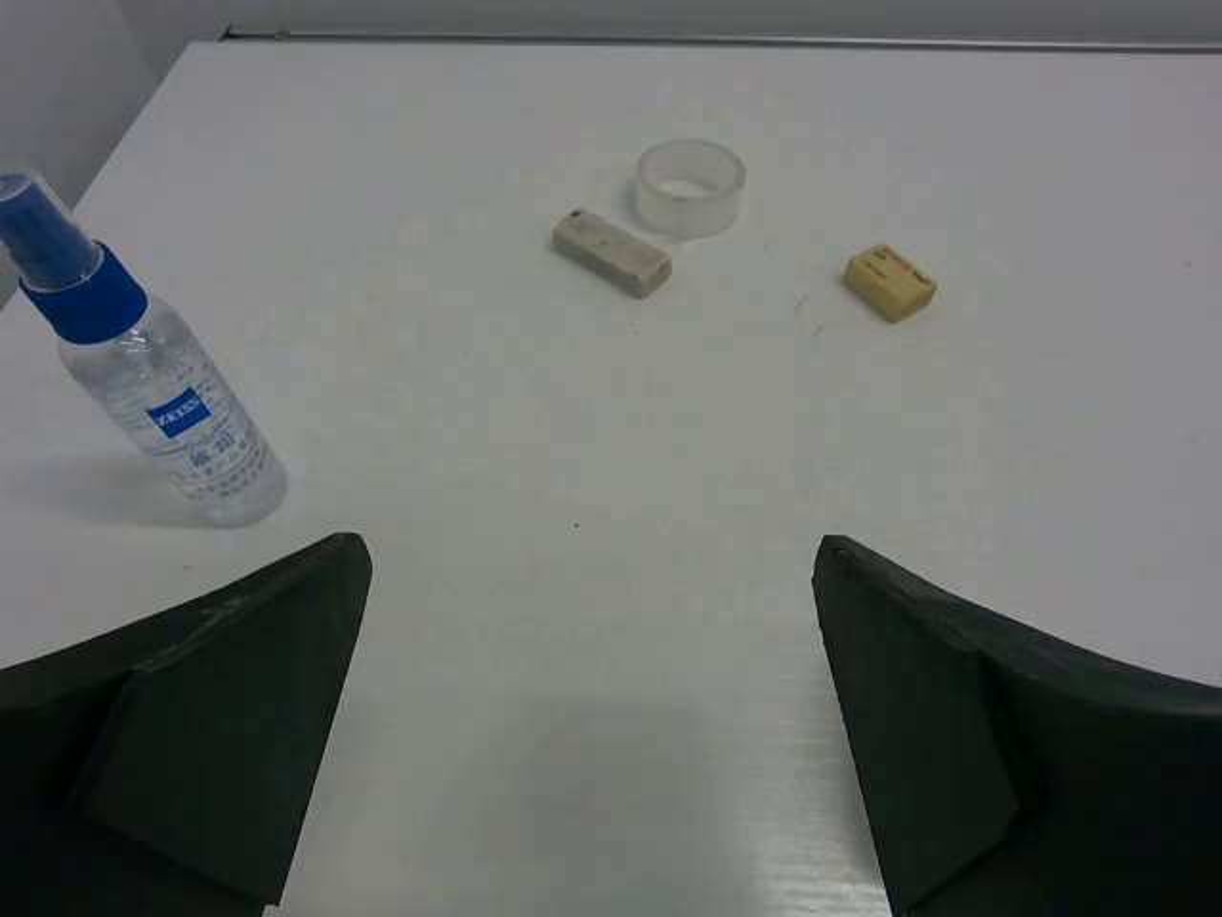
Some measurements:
Determine the physical width of the small beige block at (881, 276). I need it in centimetres. Roughly is fine. Format: JSON Answer: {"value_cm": 2}
Can you estimate how long the small beige block at (881, 276) is? I need it in centimetres. Roughly is fine. Format: JSON Answer: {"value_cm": 3}
